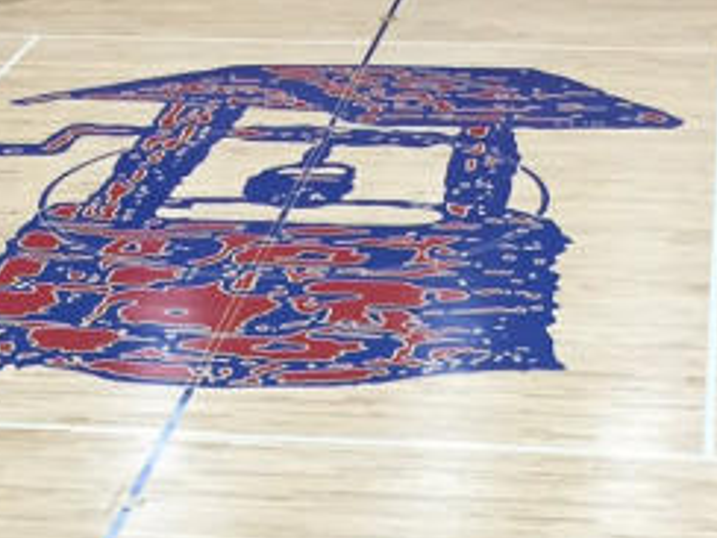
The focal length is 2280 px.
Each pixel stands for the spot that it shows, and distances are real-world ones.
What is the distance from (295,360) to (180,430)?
70 centimetres

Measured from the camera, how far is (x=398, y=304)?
840cm

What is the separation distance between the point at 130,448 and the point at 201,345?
877 mm

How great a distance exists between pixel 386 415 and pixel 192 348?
0.89m

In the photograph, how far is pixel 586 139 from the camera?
33.6ft

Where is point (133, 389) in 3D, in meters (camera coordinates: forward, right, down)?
(7.67, -0.75, 0.40)

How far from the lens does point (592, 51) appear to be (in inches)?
459

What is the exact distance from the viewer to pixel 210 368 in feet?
25.7

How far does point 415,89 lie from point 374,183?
1.40 metres

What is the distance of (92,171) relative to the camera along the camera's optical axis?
9834mm

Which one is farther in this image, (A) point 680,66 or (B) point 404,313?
(A) point 680,66

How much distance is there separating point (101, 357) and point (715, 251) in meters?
2.50

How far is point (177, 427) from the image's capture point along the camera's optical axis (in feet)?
24.2

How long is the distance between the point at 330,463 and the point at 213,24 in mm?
5422

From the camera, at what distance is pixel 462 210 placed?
30.8 feet

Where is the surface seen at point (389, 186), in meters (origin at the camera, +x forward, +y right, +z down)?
(9.66, 0.13, -0.35)

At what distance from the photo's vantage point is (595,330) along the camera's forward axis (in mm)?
8148

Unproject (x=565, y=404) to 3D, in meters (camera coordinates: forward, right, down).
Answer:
(7.55, 0.68, 0.44)

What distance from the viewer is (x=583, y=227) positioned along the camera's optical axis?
917 cm
